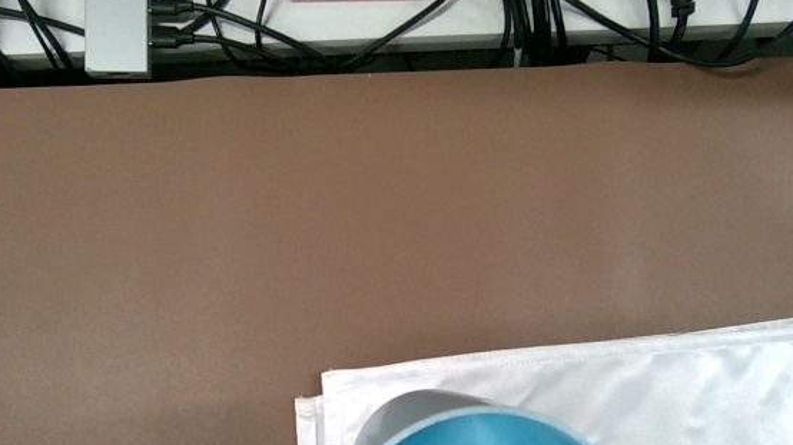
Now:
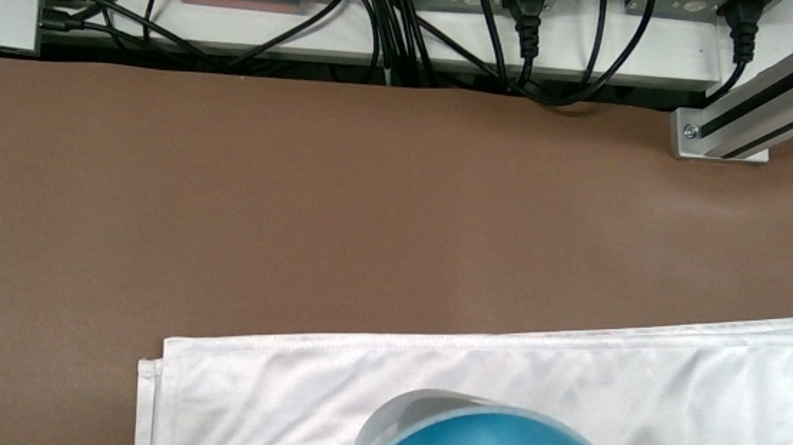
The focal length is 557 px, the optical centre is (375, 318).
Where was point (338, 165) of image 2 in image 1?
[485, 160]
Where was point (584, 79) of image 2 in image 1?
[739, 34]
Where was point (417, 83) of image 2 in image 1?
[550, 61]
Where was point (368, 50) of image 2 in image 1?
[498, 30]
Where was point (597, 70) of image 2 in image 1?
[758, 22]
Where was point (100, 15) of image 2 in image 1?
[209, 25]
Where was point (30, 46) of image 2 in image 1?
[142, 68]
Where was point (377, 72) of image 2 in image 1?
[506, 53]
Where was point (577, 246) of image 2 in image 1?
[760, 224]
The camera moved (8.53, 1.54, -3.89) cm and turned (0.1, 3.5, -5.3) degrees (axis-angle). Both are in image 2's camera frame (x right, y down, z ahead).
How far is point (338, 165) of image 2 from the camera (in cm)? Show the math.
Match in image 1: (485, 160)
Lens distortion: small
Without the rotation = (485, 160) rotated by (-0.1, -3.5, 5.3) degrees = (464, 172)
Parallax in x = 464 - 338 = 126 px
Pixels from centre = 464 - 375 = 89 px
Depth = (focal length × move right - pixels from centre × move ahead) / parallax = (557 × 8.53 - 89 × (-3.89)) / 126 = (4751.21 - (-346.21)) / 126 = 5097.42 / 126 = 40.5 cm
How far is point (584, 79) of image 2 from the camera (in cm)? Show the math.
Match in image 1: (739, 34)
Lens distortion: small
Without the rotation = (739, 34) rotated by (-0.1, -3.5, 5.3) degrees = (715, 78)
Parallax in x = 715 - 584 = 131 px
Pixels from centre = 715 - 375 = 340 px
Depth = (focal length × move right - pixels from centre × move ahead) / parallax = (557 × 8.53 - 340 × (-3.89)) / 131 = (4751.21 - (-1322.6)) / 131 = 6073.81 / 131 = 46.4 cm
